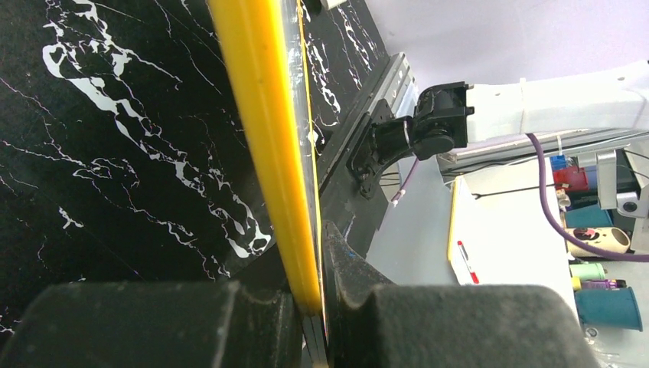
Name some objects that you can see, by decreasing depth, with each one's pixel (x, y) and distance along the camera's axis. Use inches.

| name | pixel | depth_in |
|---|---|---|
| red container | [576, 177] | 111.9 |
| teal cup | [591, 216] | 97.2 |
| green cup | [592, 271] | 87.5 |
| purple object | [610, 284] | 84.6 |
| teal cup | [619, 308] | 79.2 |

